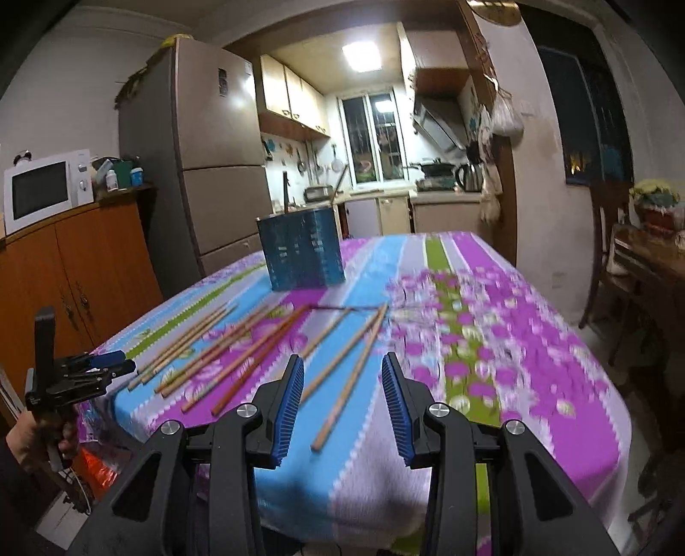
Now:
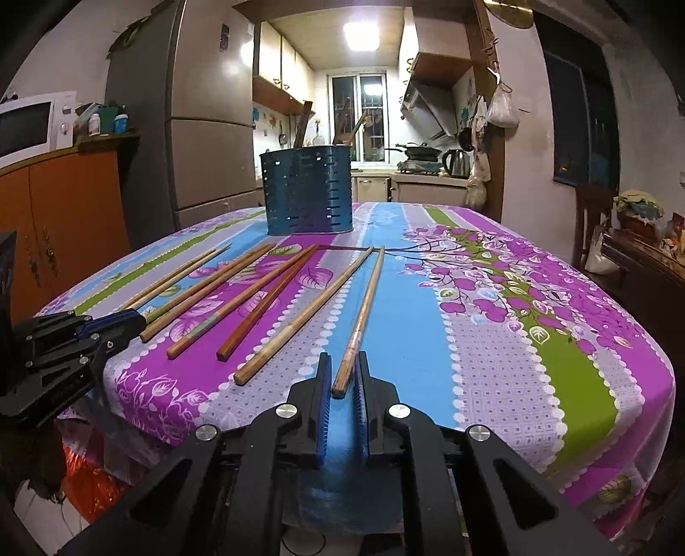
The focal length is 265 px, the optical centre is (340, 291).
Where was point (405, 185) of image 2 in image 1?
[420, 207]
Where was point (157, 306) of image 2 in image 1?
[177, 368]
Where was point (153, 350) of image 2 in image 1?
[172, 405]
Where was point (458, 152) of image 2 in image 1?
[470, 166]
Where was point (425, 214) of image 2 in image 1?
[422, 252]
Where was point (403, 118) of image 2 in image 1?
[416, 133]
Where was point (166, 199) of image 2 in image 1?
[188, 246]
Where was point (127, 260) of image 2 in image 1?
[154, 315]
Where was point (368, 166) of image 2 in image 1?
[389, 185]
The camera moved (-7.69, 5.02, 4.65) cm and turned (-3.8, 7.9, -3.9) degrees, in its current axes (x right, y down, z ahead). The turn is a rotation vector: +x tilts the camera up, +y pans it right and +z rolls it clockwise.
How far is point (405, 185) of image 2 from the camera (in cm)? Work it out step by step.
In image 1: (420, 207)
Lens distortion: too large to triangulate
Depth by eye ≈ 148.2 cm
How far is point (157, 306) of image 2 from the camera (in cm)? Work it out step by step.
In image 1: (177, 368)
Lens distortion: too large to triangulate
Depth by eye ≈ 20.8 cm
